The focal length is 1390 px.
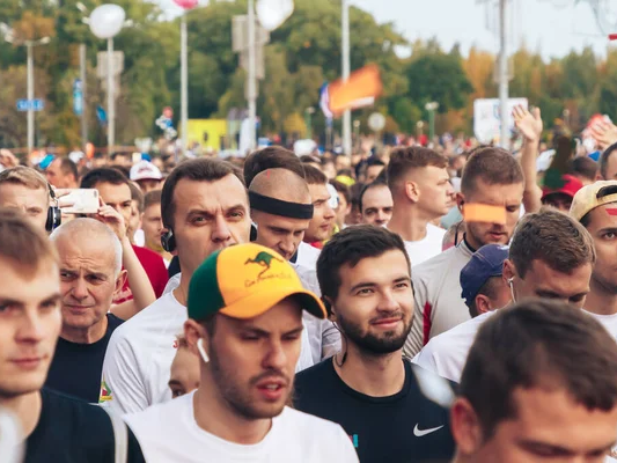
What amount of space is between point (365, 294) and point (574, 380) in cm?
224

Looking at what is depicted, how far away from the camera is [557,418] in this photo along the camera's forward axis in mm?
3007

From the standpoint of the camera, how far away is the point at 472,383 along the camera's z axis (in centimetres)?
312

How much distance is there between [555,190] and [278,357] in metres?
5.86

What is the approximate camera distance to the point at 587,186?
7.11 m

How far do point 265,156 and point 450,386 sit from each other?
2.93 meters

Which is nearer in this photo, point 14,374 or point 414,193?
point 14,374

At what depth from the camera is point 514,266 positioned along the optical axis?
5.78 m

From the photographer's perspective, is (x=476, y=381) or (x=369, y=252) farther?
(x=369, y=252)

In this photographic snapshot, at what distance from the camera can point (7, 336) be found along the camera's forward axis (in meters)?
3.29

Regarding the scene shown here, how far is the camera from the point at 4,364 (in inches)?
130

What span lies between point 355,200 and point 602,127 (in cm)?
237

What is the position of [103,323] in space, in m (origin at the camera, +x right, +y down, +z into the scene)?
(-0.92, 0.41, 6.22)

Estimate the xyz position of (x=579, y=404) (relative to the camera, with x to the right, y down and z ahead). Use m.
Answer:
(0.59, 0.38, 3.02)

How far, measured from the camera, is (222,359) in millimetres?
3978

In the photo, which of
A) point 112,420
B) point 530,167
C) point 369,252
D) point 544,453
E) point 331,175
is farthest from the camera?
point 331,175

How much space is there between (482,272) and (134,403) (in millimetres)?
2012

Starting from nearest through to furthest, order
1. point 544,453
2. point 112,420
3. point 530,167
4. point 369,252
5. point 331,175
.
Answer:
point 544,453 < point 112,420 < point 369,252 < point 530,167 < point 331,175

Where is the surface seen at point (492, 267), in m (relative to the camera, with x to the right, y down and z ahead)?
(0.85, 0.17, 6.39)

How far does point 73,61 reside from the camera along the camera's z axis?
78.6m

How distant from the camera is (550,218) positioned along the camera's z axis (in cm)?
581

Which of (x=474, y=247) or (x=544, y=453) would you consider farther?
(x=474, y=247)

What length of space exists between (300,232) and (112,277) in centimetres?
103
